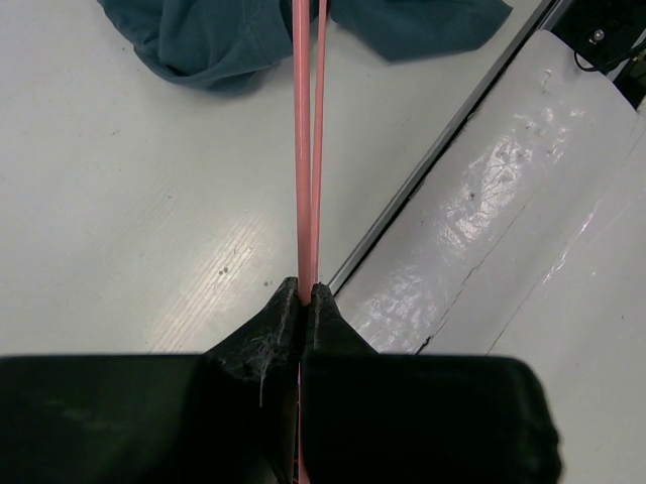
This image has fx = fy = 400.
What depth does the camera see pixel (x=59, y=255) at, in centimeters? 35.7 cm
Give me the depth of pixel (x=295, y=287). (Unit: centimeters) 13.3 cm
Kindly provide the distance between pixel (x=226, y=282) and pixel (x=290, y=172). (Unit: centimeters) 11.7 cm
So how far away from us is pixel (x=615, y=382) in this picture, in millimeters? 383 mm
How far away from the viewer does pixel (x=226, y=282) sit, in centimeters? 36.4 cm
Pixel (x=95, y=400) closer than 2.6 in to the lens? yes
